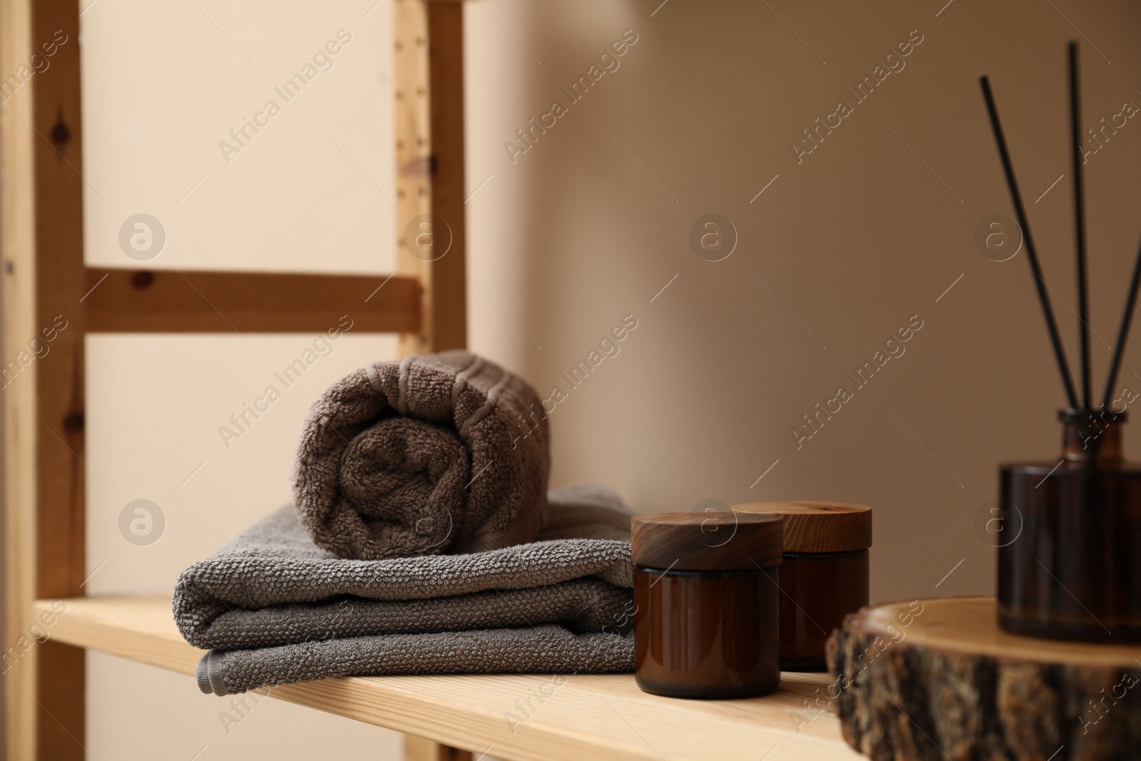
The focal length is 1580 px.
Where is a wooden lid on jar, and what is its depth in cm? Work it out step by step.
Position in the image: (705, 541)
Opposite edges: (630, 540), (781, 542)
Apparent size = sqrt((781 - 630)**2 + (542 - 540)**2) = 151 px
Real size ~ 7.5 cm
Depth = focal length * real size / apparent size = 1580 * 7.5 / 151 = 78.5 cm
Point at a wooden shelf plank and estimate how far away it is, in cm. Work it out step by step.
Position in the image: (248, 302)
Opposite edges: (83, 300), (419, 304)
Apparent size = sqrt((419 - 83)**2 + (304 - 300)**2) = 336 px
Real size ~ 26.7 cm
Depth = focal length * real size / apparent size = 1580 * 26.7 / 336 = 125.6 cm
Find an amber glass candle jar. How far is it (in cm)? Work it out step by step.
Position in the image: (705, 604)
Opposite edges: (703, 515), (710, 697)
Apparent size = sqrt((710 - 703)**2 + (697 - 515)**2) = 182 px
Real size ~ 9.0 cm
Depth = focal length * real size / apparent size = 1580 * 9.0 / 182 = 78.1 cm
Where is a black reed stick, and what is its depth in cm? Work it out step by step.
Position in the image: (1080, 220)
Opposite edges: (1072, 42), (1087, 409)
Apparent size = sqrt((1087 - 1072)**2 + (409 - 42)**2) = 367 px
Real size ~ 16.1 cm
Depth = focal length * real size / apparent size = 1580 * 16.1 / 367 = 69.3 cm
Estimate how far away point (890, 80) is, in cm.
103.3
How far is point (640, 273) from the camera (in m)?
1.236
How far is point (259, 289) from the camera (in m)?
1.265
